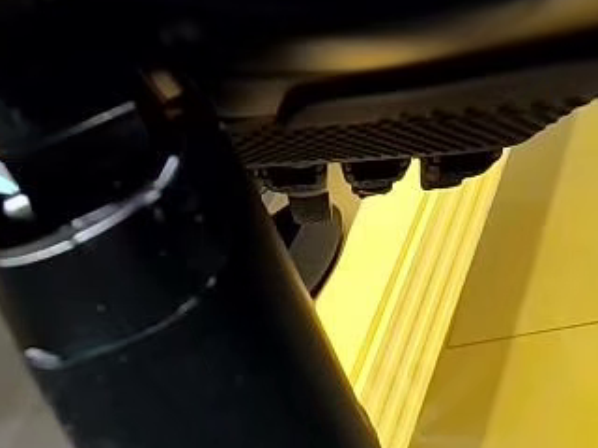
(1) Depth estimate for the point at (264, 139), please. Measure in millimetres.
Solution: 73 mm.
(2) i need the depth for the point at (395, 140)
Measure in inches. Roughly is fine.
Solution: 3 in.
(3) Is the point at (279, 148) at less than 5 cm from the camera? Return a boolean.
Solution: False
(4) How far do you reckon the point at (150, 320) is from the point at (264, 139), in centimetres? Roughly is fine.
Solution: 3 cm.
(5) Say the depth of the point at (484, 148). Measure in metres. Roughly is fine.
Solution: 0.08 m.
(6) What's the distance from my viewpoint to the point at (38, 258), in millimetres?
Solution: 53 mm.
